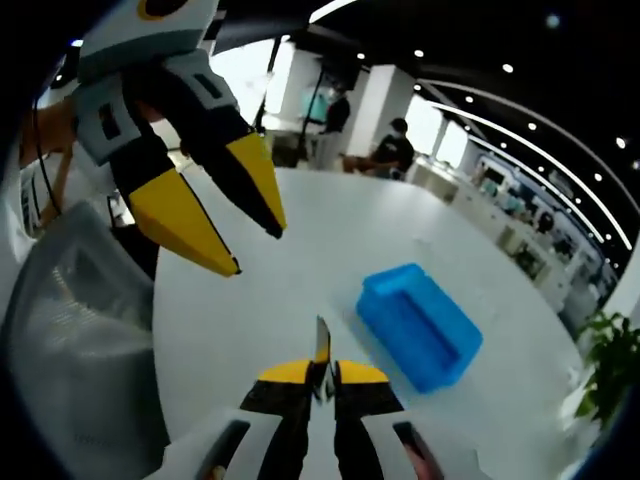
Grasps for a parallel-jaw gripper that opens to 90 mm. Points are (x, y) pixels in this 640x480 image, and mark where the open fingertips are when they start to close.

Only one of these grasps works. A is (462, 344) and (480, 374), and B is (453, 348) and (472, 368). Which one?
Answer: B

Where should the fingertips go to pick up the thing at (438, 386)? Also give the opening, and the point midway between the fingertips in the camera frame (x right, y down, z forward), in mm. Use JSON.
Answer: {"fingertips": [[447, 355], [466, 378]], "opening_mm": 46, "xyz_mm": [180, 148, 212]}

